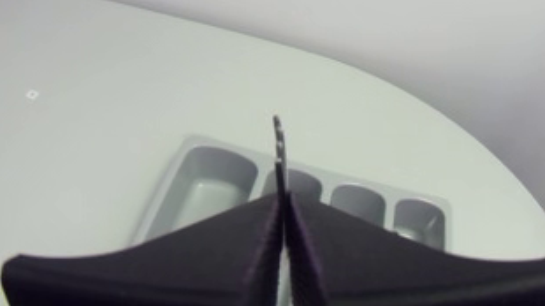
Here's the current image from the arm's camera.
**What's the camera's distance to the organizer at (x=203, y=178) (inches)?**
Approximately 17.1 inches.

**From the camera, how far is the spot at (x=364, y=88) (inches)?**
That's 23.0 inches.

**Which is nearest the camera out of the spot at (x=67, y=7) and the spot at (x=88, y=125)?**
Going with the spot at (x=88, y=125).

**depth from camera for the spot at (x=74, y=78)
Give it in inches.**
I'd estimate 20.8 inches.

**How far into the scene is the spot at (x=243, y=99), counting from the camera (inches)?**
About 21.3 inches from the camera.

